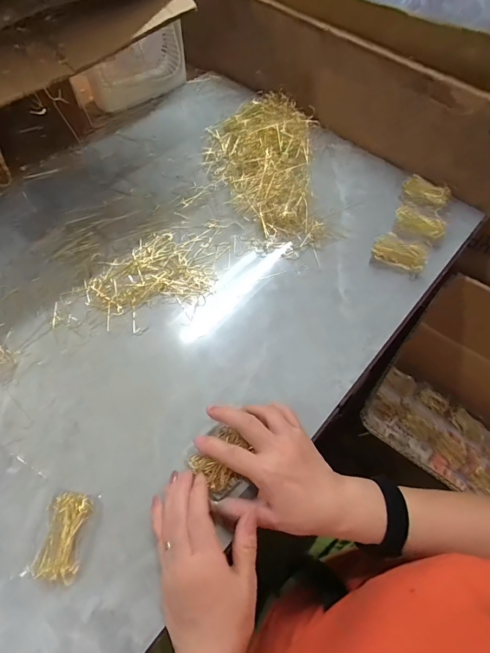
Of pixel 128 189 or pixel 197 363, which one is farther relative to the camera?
pixel 128 189

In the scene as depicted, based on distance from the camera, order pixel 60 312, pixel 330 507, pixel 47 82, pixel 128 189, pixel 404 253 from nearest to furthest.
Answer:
pixel 330 507, pixel 47 82, pixel 60 312, pixel 404 253, pixel 128 189

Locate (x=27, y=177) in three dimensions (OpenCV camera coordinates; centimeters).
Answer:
(-34.9, -23.8, 58.3)

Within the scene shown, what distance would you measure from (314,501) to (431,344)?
22.65 inches

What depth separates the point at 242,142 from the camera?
0.606 meters

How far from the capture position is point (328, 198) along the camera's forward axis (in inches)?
24.41

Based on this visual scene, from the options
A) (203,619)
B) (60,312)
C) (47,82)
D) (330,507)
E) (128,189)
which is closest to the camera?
(203,619)

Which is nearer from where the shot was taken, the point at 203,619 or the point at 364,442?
the point at 203,619

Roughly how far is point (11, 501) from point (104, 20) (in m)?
0.536

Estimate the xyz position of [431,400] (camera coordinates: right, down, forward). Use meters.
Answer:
(0.428, 0.170, 0.835)

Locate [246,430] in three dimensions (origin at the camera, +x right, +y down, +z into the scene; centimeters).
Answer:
(0.2, 10.0, 35.0)

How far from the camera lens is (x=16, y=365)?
16.66 inches

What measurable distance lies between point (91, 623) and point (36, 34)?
597mm

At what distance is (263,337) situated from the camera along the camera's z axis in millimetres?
463

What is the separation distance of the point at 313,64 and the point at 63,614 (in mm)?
810

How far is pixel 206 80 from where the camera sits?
769 millimetres

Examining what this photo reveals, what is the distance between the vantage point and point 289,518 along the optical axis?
1.086 ft

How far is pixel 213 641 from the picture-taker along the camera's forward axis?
11.11 inches

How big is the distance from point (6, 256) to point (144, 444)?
1.131 feet

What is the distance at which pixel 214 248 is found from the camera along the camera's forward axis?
20.65 inches

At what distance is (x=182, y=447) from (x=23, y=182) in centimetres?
49.6

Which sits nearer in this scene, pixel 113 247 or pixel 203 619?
pixel 203 619

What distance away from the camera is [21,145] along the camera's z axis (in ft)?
2.081
